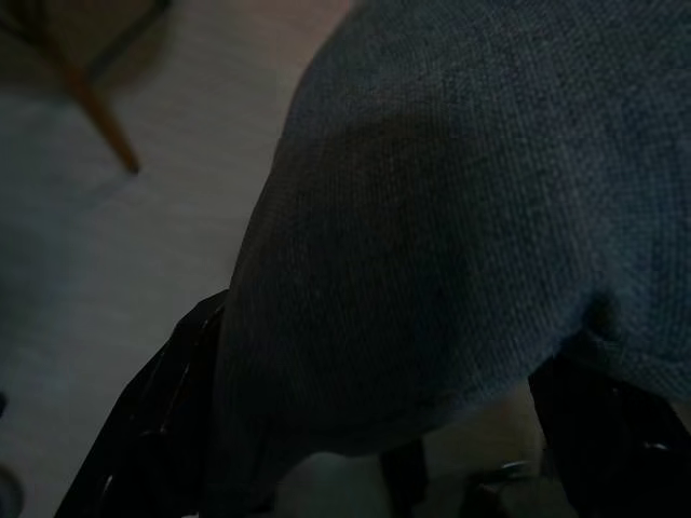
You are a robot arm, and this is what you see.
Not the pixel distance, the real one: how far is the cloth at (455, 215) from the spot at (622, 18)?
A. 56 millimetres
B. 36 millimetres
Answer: B
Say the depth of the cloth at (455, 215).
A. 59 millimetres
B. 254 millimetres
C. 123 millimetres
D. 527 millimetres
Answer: A
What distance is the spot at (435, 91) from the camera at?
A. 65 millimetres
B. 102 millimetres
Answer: A
